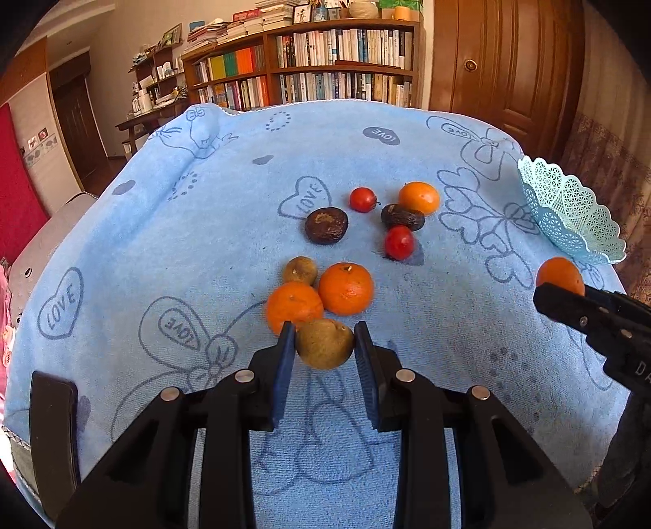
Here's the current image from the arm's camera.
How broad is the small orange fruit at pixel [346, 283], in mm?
38 mm
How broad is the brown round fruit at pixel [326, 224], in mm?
38 mm
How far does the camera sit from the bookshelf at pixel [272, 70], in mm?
1075 mm
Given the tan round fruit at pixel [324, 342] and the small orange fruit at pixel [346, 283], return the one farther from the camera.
The small orange fruit
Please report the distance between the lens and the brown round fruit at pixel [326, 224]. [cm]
21.3 cm
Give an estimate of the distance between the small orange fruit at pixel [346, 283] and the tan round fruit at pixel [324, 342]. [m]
0.062 m
